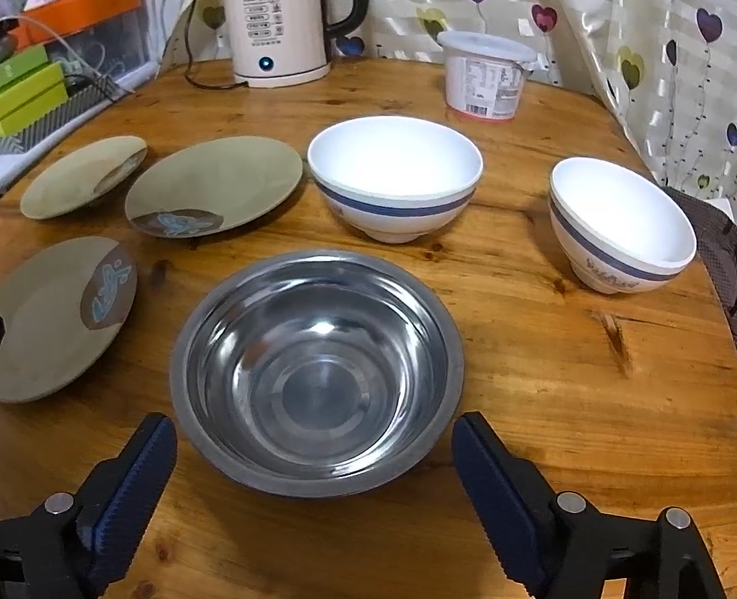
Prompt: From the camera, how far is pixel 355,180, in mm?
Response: 281 millimeters.

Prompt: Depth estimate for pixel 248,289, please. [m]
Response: 0.205 meters.

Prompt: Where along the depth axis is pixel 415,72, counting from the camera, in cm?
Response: 55.6 centimeters.

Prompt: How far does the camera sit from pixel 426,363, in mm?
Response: 190 millimeters.

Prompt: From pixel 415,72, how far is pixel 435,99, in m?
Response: 0.120 meters.

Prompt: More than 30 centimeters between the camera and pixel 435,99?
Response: Yes.

